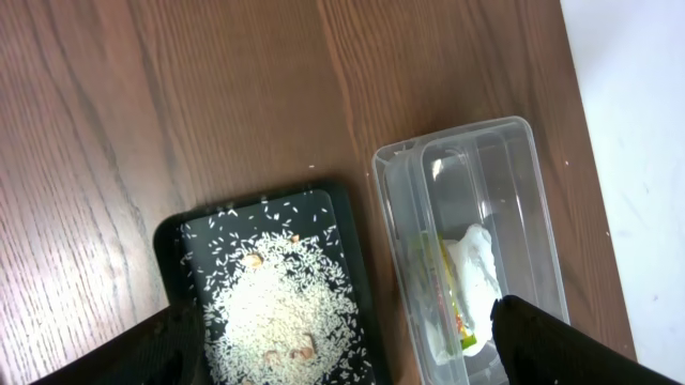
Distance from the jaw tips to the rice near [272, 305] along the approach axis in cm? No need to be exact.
21 centimetres
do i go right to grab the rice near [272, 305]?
no
